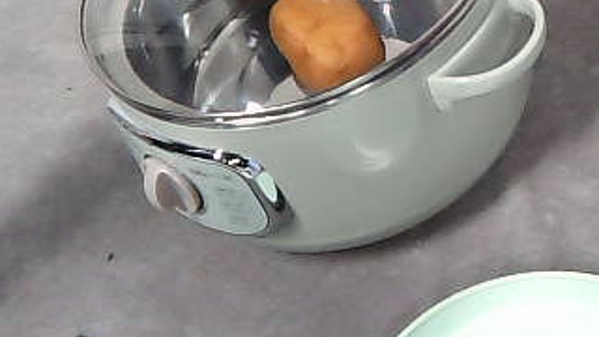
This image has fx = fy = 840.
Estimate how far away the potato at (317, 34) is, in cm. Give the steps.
Actual size: about 5.9 cm
Opposite edges: (280, 57), (364, 7)
Apparent size = sqrt((364 - 280)^2 + (57 - 7)^2) = 98 px
Depth = focal length * actual size / apparent size = 840 * 5.9 / 98 = 50.6 cm
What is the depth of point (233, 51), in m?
0.542
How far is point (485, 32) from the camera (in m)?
0.427
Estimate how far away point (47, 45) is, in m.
0.701
